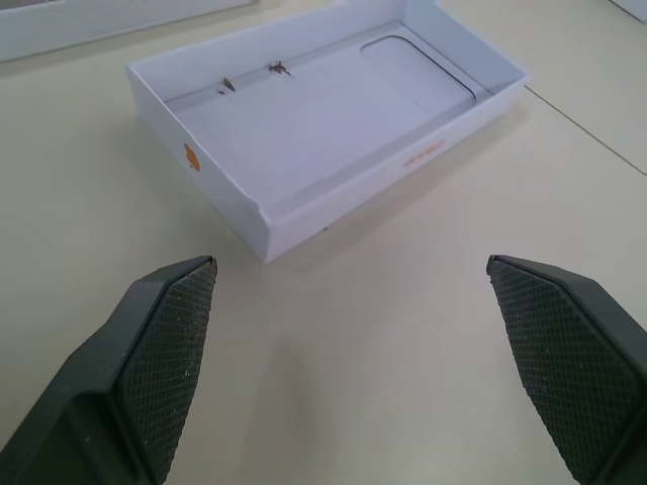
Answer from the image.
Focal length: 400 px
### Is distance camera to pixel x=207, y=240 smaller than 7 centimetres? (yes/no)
no

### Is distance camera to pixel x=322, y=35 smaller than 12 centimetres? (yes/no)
no

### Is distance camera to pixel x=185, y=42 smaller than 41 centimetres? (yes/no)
yes

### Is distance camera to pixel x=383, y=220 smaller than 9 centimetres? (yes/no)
no

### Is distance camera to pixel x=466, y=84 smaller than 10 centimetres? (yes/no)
no

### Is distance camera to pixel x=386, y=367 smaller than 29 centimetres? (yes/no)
yes

